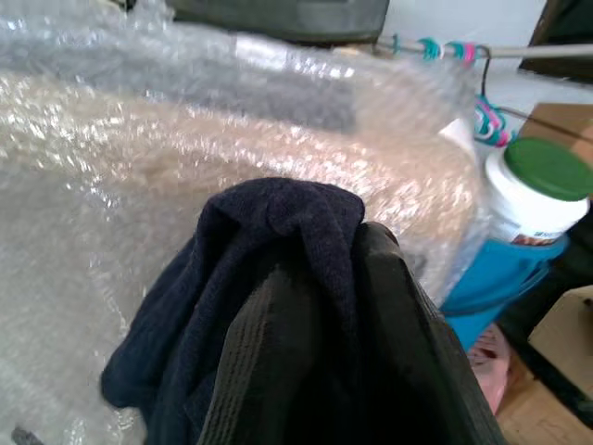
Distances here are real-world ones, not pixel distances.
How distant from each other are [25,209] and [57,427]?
0.177 metres

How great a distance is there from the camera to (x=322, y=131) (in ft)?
0.775

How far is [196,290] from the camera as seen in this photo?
0.342 feet

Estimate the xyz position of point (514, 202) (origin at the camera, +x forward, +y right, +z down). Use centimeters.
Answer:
(49.4, 29.0, -1.7)

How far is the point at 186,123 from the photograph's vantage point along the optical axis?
0.232m

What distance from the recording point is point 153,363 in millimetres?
133

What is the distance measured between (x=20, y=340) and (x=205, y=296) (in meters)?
0.262

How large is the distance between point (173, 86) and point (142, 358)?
17.4 cm

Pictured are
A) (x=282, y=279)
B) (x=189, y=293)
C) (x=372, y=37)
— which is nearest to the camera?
(x=282, y=279)

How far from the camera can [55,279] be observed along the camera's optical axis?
25.4 centimetres

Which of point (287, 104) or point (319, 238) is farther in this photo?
point (287, 104)

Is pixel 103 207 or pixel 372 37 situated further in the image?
pixel 372 37

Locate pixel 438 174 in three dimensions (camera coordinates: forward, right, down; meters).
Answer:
(0.242, 0.092, -0.026)

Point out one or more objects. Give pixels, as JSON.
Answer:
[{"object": "cloth", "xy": [270, 305]}]

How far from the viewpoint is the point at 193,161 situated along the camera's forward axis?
232mm

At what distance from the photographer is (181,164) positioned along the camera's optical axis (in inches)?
9.15

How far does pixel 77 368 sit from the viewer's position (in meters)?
0.276

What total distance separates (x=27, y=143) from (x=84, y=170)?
38 mm
